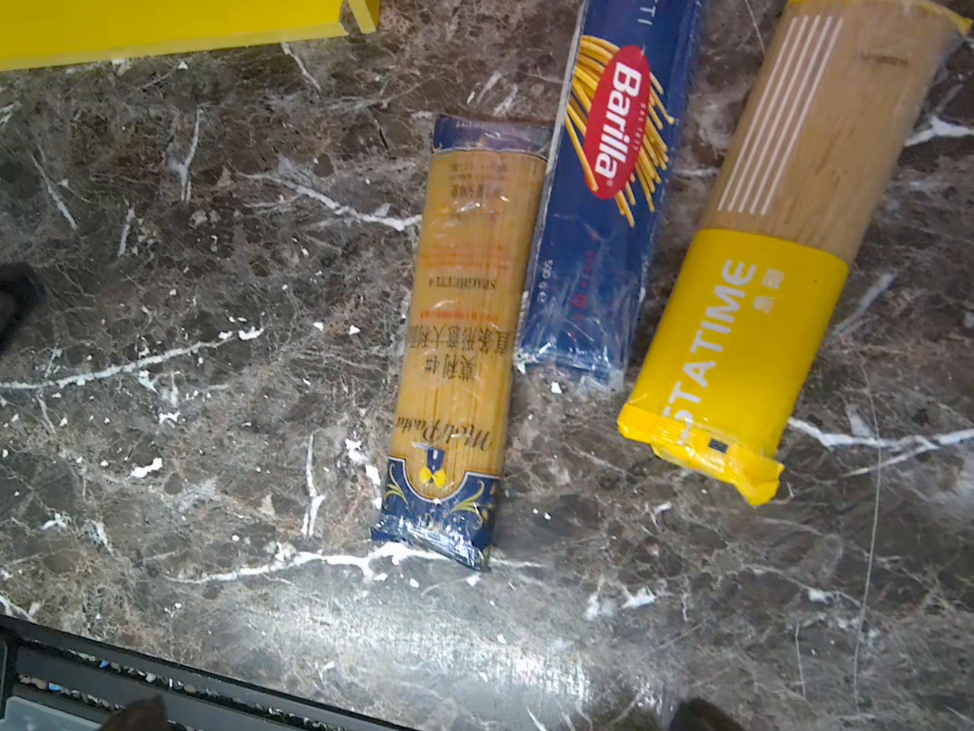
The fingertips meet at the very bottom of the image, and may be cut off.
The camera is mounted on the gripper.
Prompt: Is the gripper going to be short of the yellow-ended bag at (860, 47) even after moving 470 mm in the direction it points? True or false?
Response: false

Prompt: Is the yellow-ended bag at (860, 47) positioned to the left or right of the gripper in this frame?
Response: right

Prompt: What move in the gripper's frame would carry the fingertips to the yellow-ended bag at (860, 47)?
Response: 244 mm to the right / 141 mm up / 270 mm forward

